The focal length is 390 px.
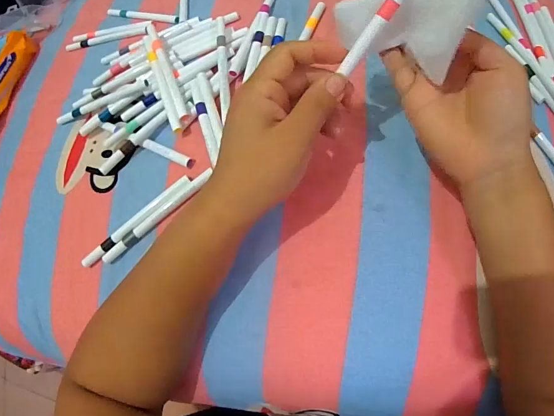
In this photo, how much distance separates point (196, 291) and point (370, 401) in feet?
0.535

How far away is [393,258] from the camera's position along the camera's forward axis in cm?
27.4

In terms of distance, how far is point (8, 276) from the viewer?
0.345 meters

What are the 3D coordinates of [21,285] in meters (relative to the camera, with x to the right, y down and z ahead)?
(-0.276, 0.077, 0.341)

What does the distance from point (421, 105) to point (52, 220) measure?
356 mm

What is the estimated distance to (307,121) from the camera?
9.05 inches

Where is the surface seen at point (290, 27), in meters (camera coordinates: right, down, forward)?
(0.014, -0.189, 0.372)

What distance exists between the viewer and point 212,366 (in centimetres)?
30.0

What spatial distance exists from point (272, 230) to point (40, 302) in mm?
255

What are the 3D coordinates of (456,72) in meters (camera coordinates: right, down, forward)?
(0.118, -0.092, 0.223)

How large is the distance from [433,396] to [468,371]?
3.3 cm

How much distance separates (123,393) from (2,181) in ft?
1.046

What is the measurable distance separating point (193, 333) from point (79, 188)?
7.75 inches

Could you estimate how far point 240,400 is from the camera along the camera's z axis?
0.307 meters

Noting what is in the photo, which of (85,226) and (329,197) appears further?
(85,226)

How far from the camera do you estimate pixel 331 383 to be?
0.273m

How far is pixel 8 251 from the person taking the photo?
1.147 feet

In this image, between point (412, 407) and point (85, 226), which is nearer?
point (412, 407)

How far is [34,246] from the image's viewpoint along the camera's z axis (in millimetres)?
346

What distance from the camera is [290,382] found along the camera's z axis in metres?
0.280
